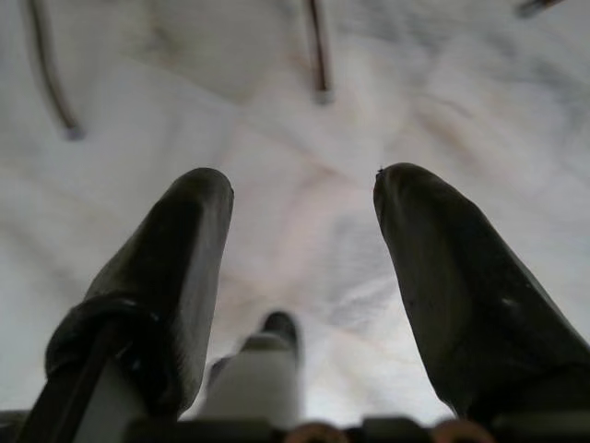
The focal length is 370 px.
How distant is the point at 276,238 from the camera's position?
24.78 inches

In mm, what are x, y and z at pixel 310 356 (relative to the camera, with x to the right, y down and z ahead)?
(26, 224, 598)

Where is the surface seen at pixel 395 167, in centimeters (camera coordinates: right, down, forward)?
(2.8, -1.4, 10.2)

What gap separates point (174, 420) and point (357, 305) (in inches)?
22.10

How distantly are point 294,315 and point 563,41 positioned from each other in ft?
2.570

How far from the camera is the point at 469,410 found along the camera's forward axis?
10.2 cm

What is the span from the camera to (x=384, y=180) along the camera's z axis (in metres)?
0.104

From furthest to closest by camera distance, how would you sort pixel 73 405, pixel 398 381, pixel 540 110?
pixel 540 110
pixel 398 381
pixel 73 405

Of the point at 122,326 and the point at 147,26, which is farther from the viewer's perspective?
the point at 147,26

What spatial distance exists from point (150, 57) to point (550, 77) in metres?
0.829

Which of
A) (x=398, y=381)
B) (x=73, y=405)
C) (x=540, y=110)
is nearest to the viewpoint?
(x=73, y=405)

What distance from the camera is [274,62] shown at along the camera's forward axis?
0.734 m

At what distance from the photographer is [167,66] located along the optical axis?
30.51 inches

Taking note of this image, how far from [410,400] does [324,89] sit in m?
0.534

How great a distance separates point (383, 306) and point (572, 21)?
72.4cm

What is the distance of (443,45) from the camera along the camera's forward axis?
0.733m

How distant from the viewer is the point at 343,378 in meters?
0.589

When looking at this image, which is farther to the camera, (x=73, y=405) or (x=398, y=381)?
(x=398, y=381)

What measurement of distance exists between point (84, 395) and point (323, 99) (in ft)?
2.124

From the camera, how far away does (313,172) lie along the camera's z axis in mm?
649

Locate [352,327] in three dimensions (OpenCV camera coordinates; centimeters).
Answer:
(9.4, 17.7, 60.0)

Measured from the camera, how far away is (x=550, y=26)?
2.525 feet
